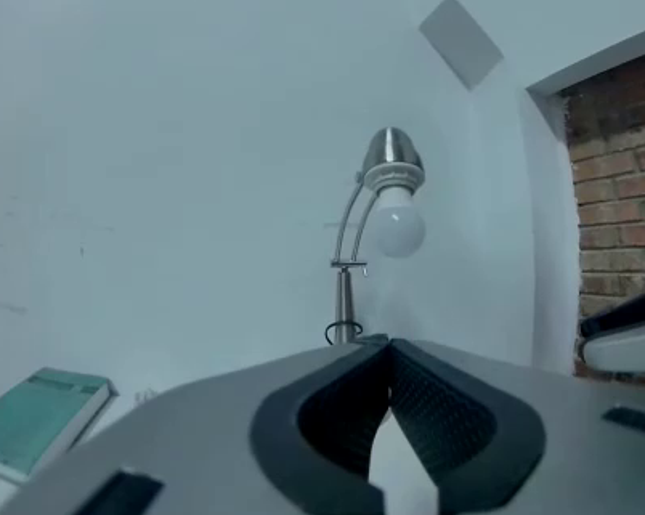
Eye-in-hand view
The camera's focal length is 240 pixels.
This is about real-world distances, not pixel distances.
est. distance point <425, 124> to point <523, 146> - 23.4 centimeters.
point <220, 360> depth (from camera) - 41.7 centimeters.
point <551, 210>–point <210, 259> distance - 70.0 centimeters.
camera range to point <210, 259> - 40.7 centimeters.
point <365, 307> observed depth - 46.6 centimeters.
